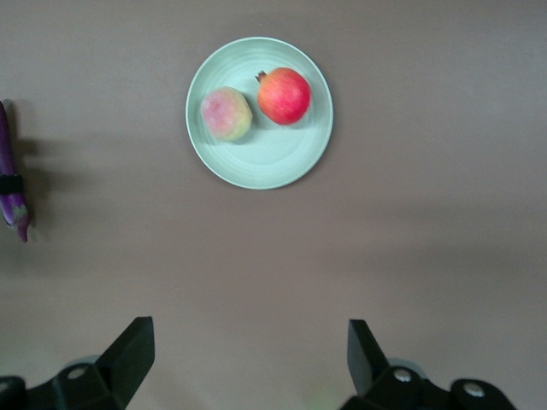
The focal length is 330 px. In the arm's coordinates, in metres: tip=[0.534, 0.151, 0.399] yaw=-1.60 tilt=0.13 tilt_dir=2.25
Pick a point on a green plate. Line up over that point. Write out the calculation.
Green plate: at (256, 163)
Where the gripper would land: (290, 194)
Offset right in the image ≈ -0.055 m
Offset up in the image ≈ 0.051 m
Image right, in the arm's axes = (cos(yaw), sin(yaw)) = (cos(-1.60), sin(-1.60)) = (-0.029, -1.000)
Image up, in the arm's axes = (-sin(yaw), cos(yaw)) = (1.000, -0.029)
Move = offset right × image right + offset up × image up = -0.055 × (-0.029, -1.000) + 0.051 × (1.000, -0.029) = (0.053, 0.054) m
Goal = tip + move = (0.534, 0.151) + (0.053, 0.054) = (0.587, 0.205) m
Distance to move = √(0.053² + 0.054²) = 0.076 m
Lined up before the move (within 0.02 m)? 0.076 ≥ 0.02, so no
